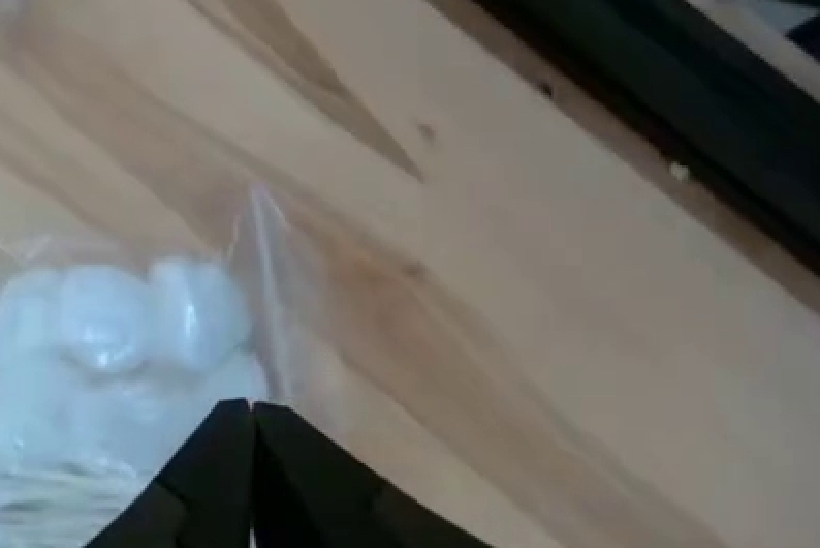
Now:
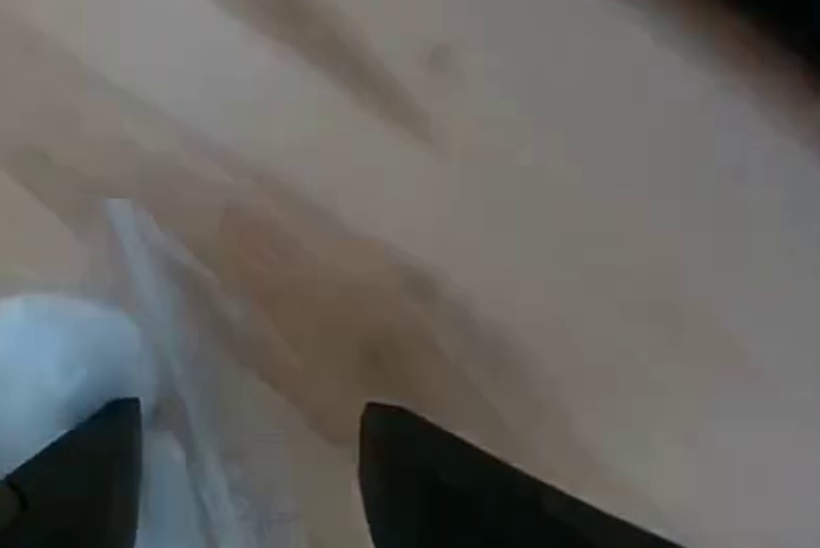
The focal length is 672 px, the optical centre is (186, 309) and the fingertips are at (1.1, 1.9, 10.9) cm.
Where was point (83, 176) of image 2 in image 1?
[194, 190]
